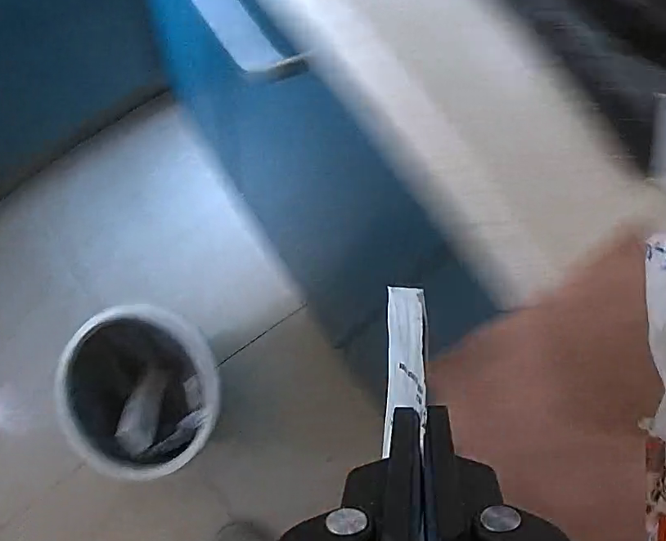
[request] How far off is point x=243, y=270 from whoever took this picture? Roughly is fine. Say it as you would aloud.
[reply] Ninety-seven centimetres.
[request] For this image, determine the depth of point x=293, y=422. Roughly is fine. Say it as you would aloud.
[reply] Ninety-two centimetres.
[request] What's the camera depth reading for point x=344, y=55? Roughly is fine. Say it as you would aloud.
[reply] Twenty-seven centimetres.
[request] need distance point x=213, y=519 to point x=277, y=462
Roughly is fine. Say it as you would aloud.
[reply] Seventeen centimetres.
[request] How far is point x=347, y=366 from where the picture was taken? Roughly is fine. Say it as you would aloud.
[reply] Ninety-five centimetres.
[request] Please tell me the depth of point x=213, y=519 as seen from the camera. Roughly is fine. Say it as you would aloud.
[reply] Eighty-five centimetres.
